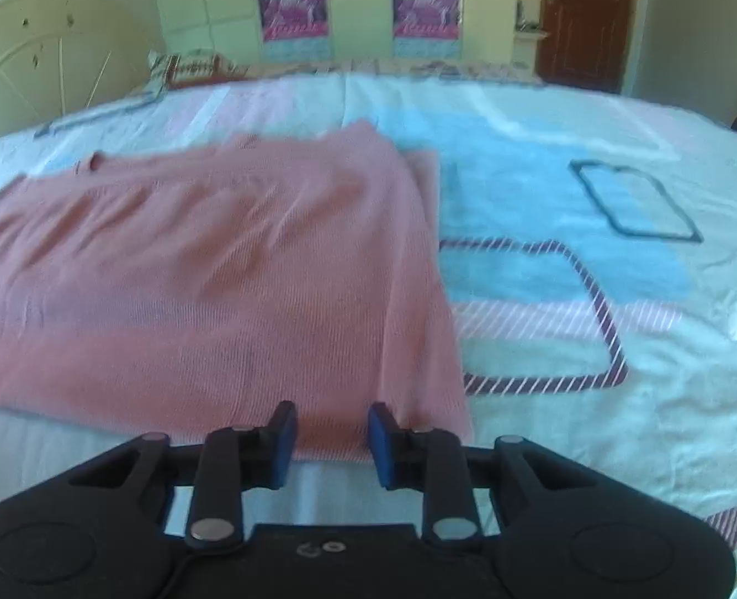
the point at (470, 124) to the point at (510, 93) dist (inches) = 5.6
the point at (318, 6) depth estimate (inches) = 74.7
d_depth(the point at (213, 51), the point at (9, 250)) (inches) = 69.4
